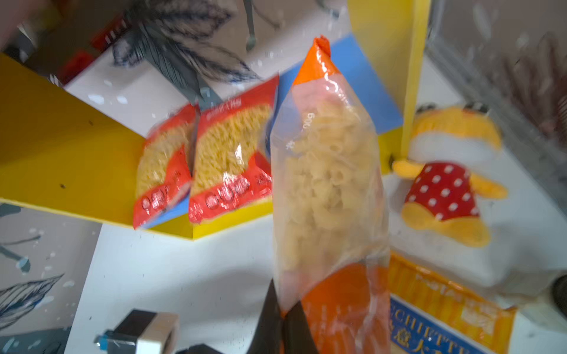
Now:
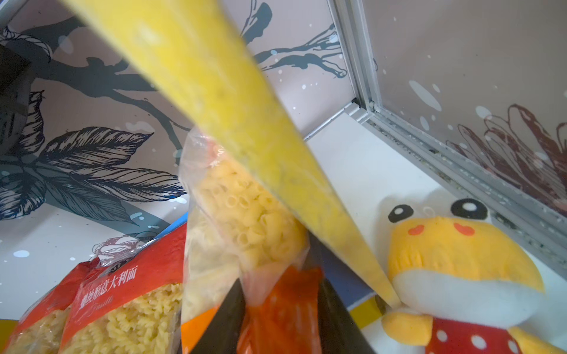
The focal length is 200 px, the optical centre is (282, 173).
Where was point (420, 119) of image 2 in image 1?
[469, 48]
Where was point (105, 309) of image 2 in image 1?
[232, 116]
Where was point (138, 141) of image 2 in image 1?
[223, 20]
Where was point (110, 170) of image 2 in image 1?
[196, 43]
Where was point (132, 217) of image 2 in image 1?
[201, 91]
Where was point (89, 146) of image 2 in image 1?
[186, 13]
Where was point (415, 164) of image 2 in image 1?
[449, 84]
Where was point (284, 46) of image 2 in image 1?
out of view
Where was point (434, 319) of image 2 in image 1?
[426, 163]
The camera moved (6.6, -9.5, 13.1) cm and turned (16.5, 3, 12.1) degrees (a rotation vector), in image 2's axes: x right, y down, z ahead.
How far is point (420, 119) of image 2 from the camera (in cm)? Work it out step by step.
Same point in image 1: (469, 48)
Lens distortion: small, but non-square pixels can throw off triangulation
Estimated depth ≈ 36.5 cm
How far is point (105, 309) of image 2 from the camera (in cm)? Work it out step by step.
Same point in image 1: (232, 116)
Lens distortion: small, but non-square pixels can throw off triangulation
Estimated depth ≈ 18.9 cm
